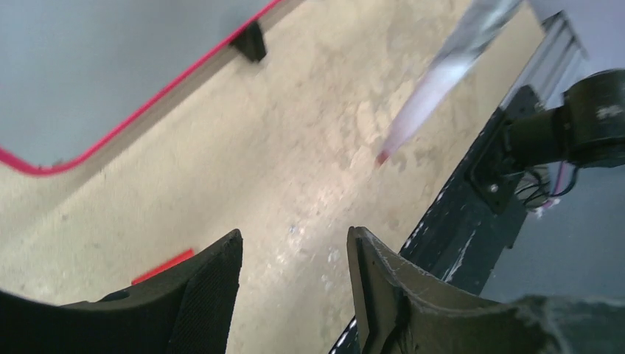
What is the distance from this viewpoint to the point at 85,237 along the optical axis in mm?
201

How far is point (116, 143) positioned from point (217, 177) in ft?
0.232

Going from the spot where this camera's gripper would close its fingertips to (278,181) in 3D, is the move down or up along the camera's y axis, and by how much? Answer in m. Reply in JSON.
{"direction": "up", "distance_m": 0.023}

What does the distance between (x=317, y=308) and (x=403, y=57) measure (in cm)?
27.5

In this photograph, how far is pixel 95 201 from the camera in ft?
0.673

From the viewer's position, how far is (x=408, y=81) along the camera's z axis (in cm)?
34.9

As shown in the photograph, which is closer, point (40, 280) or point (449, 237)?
point (40, 280)

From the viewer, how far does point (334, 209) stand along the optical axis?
0.287m

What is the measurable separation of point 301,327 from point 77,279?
162mm

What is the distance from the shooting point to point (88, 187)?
0.205 m

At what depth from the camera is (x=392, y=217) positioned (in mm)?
316

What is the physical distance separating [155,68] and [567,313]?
23.0 centimetres

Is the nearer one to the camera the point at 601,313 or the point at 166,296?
the point at 601,313

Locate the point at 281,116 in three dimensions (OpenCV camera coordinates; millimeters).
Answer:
(-31, -54, 274)

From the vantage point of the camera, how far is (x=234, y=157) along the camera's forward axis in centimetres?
25.1

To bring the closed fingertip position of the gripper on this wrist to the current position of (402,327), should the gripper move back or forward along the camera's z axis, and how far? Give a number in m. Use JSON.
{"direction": "back", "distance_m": 0.074}

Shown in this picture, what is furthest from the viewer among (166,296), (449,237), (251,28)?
(449,237)

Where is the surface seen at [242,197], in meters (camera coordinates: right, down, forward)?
(-0.059, 0.014, 0.250)

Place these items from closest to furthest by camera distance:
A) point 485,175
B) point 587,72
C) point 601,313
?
point 601,313
point 485,175
point 587,72

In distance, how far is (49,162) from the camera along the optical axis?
6.78 inches

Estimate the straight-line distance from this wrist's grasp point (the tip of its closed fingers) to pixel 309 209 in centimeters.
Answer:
12.7

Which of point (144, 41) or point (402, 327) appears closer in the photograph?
point (402, 327)

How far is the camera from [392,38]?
346 millimetres

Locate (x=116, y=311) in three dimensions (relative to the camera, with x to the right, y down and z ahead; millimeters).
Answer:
(-33, 22, 52)

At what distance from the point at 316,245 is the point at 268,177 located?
7.2cm

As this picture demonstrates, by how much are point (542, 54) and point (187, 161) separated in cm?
54.7

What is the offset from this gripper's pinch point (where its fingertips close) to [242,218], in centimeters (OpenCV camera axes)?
(-5.1, 0.6, 10.0)
